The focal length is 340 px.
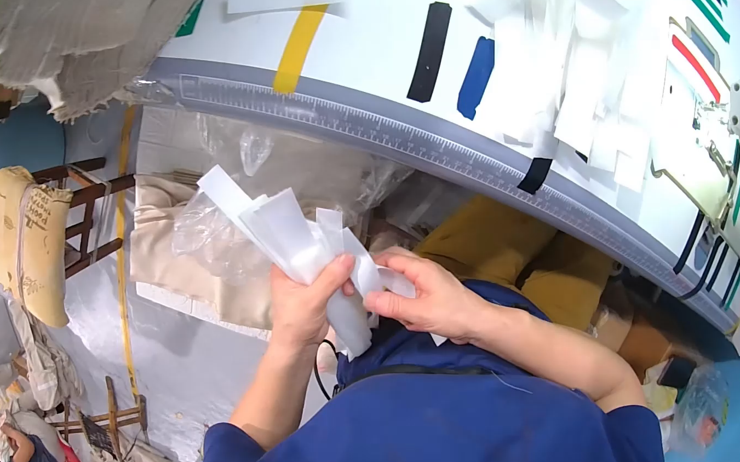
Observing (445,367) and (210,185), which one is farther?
(445,367)

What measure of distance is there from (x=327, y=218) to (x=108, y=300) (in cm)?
132.5

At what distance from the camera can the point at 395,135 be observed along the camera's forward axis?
0.251 meters

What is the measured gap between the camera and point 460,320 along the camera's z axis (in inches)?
11.08

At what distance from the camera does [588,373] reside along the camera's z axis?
26.7 cm

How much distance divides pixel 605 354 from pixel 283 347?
1.089 ft

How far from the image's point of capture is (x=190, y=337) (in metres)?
1.148

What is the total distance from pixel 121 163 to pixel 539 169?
1246 mm

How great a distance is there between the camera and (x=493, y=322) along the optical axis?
0.285 metres

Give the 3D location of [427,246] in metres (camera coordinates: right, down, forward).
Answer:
(0.080, 0.021, 0.470)

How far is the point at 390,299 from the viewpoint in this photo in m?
0.287

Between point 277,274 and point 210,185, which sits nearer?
point 210,185

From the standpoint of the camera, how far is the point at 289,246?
0.259 meters

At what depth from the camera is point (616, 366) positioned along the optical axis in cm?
26.3

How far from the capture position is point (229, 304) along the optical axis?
1.849 ft

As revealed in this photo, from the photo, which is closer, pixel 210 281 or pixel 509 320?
pixel 509 320

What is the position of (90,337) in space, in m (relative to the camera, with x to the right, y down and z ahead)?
(-1.306, 0.464, 1.118)

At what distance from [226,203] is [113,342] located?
4.628 ft

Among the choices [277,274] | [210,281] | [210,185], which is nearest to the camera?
[210,185]

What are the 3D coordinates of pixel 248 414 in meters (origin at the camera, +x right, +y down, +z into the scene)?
(-0.135, 0.207, 0.323)

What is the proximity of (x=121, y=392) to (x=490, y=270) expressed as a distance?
5.852ft

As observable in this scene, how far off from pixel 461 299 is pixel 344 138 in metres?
0.169

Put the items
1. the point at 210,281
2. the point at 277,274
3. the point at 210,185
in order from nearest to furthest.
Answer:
the point at 210,185
the point at 277,274
the point at 210,281
